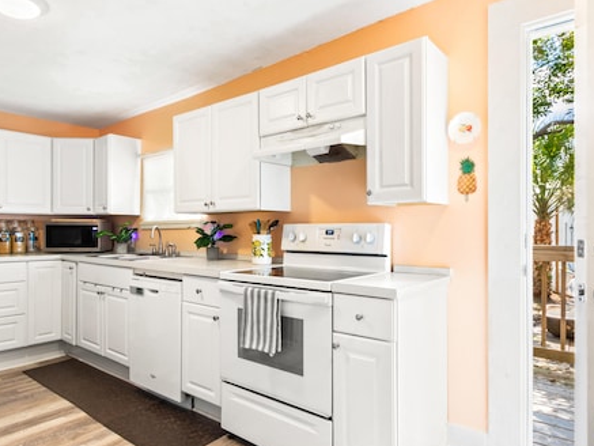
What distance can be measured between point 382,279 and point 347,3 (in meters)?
1.54

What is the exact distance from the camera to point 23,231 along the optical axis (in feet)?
14.3

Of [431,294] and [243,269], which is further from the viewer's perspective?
[243,269]

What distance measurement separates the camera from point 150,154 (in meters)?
4.22

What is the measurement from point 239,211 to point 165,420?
148 cm

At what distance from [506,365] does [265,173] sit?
1820 millimetres

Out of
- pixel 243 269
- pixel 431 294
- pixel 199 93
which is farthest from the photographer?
pixel 199 93

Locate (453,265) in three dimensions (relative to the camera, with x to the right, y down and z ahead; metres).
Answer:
(0.85, 0.23, 2.23)

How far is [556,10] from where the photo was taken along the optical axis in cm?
192

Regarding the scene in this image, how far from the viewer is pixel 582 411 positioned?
1.41 meters

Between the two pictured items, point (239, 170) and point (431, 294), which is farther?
point (239, 170)

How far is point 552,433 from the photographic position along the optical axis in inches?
92.1

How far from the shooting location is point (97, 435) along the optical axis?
2.42 m

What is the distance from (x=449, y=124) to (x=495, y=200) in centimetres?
49

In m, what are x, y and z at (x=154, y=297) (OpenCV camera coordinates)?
(-1.00, 0.52, 2.88)

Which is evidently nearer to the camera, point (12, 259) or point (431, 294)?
point (431, 294)

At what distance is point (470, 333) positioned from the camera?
7.12 ft

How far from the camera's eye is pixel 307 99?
2.47 m

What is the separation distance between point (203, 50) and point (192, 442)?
2.53 metres

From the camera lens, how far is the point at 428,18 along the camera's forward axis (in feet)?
7.65

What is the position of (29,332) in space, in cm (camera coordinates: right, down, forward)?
(-245, 100, 378)

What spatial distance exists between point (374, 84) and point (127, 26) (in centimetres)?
159

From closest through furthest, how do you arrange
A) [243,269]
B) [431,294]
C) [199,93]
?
[431,294] → [243,269] → [199,93]
